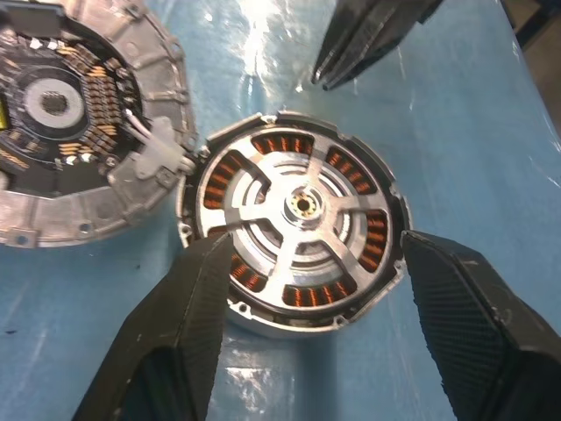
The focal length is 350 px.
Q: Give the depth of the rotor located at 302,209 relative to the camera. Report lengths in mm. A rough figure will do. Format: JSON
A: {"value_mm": 139}
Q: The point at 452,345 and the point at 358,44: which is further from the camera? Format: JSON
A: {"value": "point at 358,44"}
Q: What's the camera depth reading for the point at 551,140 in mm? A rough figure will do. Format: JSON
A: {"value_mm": 264}
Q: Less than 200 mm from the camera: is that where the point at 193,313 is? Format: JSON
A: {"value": true}
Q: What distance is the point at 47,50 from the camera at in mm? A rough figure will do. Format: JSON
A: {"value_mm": 112}
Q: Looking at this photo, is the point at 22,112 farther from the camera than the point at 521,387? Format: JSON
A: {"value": true}
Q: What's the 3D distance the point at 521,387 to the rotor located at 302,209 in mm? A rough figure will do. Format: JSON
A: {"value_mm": 92}
